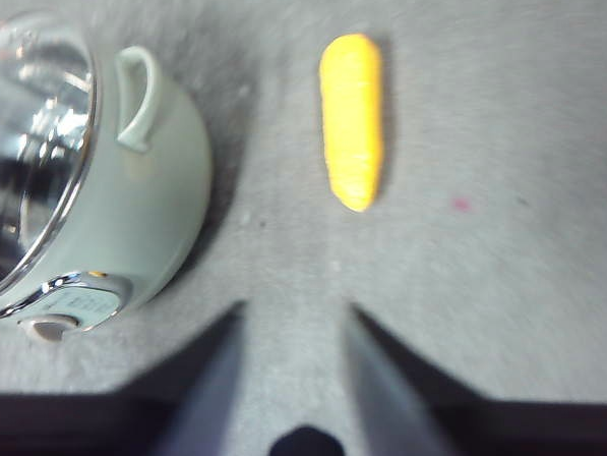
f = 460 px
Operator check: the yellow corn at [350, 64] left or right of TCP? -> Right
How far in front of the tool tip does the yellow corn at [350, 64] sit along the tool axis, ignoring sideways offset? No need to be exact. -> Around 10 in
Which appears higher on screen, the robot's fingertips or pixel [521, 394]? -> The robot's fingertips
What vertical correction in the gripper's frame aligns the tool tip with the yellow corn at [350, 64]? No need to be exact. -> Up by 2 in
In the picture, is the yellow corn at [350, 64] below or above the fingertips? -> Above
